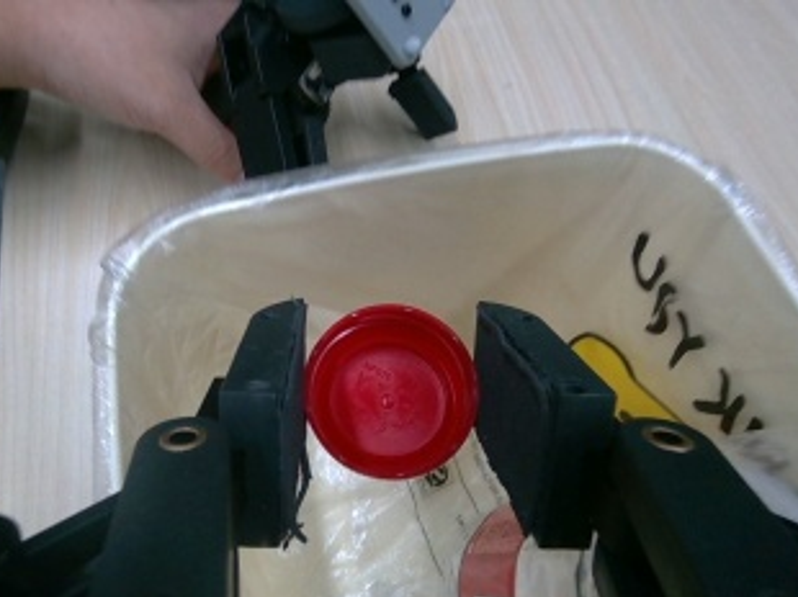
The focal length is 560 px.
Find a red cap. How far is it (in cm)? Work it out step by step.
Pixel: (389, 371)
Opposite edges: (392, 304), (392, 477)
Apparent size = 477 - 304 = 173 px
Real size ≈ 2.8 cm
Distance from the camera = focal length * real size / apparent size = 560 * 2.8 / 173 = 9.1 cm
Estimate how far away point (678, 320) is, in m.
0.16
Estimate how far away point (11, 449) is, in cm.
24.9
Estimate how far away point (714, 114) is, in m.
0.35
